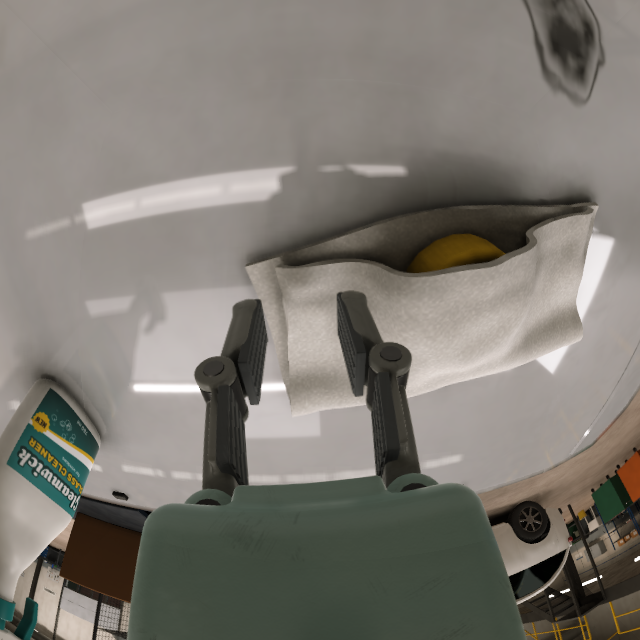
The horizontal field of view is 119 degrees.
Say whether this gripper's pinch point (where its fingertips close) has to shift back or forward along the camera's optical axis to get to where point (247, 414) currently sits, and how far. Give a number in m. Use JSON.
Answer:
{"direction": "back", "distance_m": 0.023}

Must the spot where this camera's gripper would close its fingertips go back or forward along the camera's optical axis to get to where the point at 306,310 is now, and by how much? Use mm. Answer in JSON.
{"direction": "forward", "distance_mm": 35}

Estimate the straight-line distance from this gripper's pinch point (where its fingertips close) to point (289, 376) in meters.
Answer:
0.07

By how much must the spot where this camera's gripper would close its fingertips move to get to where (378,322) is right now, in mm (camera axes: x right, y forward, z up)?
(40, 32, 5)

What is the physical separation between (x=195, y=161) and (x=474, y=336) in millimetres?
174

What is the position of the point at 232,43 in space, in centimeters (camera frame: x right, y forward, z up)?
(-4.1, 9.9, 13.1)

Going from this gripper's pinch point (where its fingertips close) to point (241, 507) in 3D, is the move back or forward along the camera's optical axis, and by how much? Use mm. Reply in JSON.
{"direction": "back", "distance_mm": 85}

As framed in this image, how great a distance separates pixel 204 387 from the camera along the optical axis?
9.5 cm

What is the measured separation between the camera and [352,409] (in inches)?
9.46

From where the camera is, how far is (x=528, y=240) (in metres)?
0.14

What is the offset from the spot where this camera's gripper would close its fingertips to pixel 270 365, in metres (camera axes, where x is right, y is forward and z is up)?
(-0.026, 0.073, -0.025)

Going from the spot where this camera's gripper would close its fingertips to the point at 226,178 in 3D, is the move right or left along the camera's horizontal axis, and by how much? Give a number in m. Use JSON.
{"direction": "left", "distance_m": 0.039}

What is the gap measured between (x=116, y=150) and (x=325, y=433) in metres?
0.26

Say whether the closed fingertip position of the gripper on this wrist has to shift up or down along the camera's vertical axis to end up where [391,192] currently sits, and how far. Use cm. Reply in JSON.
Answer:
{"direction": "up", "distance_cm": 7.3}

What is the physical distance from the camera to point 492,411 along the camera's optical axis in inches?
10.33

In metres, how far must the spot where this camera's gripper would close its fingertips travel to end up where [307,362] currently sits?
0.06

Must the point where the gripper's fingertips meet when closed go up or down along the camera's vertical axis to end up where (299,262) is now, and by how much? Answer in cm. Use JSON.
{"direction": "up", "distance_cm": 3.7}

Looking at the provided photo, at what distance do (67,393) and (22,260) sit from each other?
13.4cm

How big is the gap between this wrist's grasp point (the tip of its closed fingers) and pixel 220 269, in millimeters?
67

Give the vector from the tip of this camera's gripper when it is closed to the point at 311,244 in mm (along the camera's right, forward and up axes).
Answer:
(4, 24, 47)
